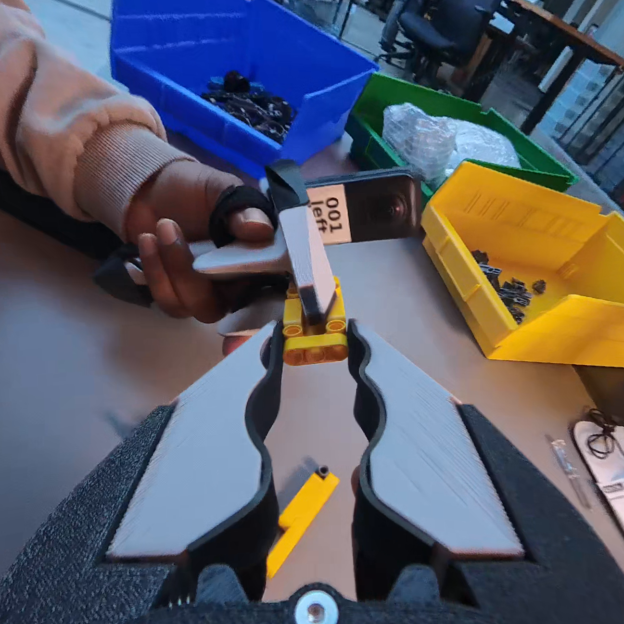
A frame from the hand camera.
Input: The spot at pixel (175, 14) vs the spot at pixel (83, 121): is the first one farther from the camera? (yes/no)
Output: Yes.
Input: What's the range from the camera to the yellow bin at (569, 272) (millimeters)?
Output: The yellow bin at (569, 272) sits about 588 mm away.
Input: What margin of depth does the spot at pixel (593, 5) have over the spot at pixel (135, 499) (millimeters)?
Output: 5250 mm behind.
Input: Need to know if the spot at pixel (393, 357) is further from the camera than the spot at pixel (495, 106). (yes/no)
Output: No.
Input: Range to the spot at pixel (8, 498) (millimeters)?
Output: Depth: 179 mm.
Input: How far does the yellow bin at (569, 272) sit from the spot at pixel (593, 5) (millimeters)?
Output: Somewhere around 6761 mm.
Input: how far is it the spot at pixel (8, 498) to the spot at pixel (393, 357)
[millimeters]
Output: About 198 mm, straight-line.
